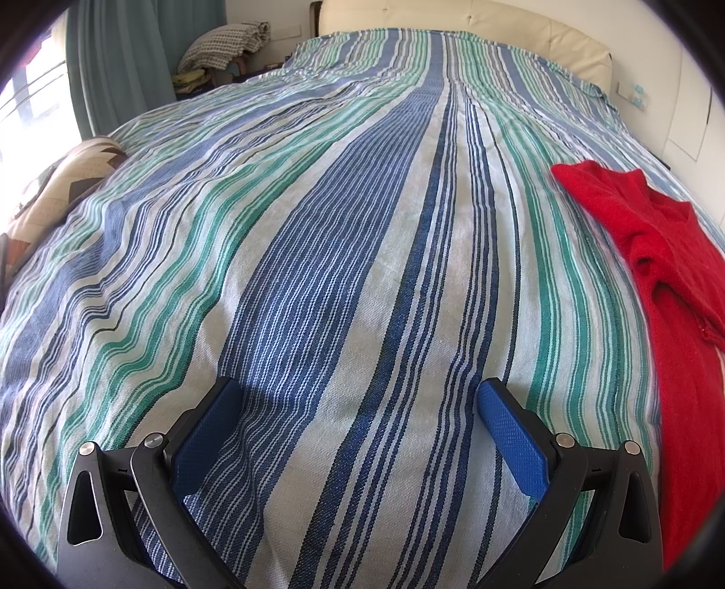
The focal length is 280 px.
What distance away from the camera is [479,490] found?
0.211ft

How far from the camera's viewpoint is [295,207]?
14.6cm

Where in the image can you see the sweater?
[671, 281]

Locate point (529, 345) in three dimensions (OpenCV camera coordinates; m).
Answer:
(0.067, 0.018, 0.094)

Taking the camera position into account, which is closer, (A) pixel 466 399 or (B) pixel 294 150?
(A) pixel 466 399

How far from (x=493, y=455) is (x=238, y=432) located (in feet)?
0.275

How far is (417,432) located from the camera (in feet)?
0.254

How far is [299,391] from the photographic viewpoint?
86 mm

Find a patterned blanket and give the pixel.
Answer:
(59, 181)

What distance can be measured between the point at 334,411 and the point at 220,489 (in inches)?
1.83

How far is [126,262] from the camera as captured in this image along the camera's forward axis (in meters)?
0.137

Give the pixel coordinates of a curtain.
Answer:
(118,59)

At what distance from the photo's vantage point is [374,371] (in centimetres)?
9.0

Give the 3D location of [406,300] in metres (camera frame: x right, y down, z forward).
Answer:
(0.018, 0.000, 0.108)

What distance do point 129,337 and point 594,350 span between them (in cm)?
21.3

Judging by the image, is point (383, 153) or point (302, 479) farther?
point (383, 153)

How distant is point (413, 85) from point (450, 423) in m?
0.638

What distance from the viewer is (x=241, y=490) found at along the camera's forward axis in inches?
2.62

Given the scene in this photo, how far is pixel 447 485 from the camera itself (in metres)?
0.067

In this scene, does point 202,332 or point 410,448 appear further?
point 202,332
